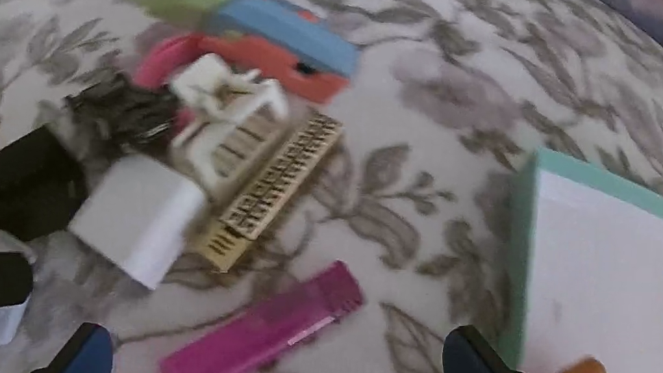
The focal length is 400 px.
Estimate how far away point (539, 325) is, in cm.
14.0
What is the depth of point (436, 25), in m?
0.224
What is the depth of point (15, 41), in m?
0.231
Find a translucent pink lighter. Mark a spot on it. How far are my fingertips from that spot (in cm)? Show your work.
Where the fingertips would meet: at (277, 319), depth ~ 12.9 cm
Translucent pink lighter: at (275, 324), depth ~ 14.0 cm
Forward = object depth - fingertip depth = 14.0 - 12.9 = 1.1 cm
Right of the fingertips ~ 0.0 cm
Down from the fingertips ~ 0.5 cm
Total distance = sqrt(forward**2 + right**2 + down**2) = sqrt(1.1**2 + 0.0**2 + 0.5**2) = 1.2 cm
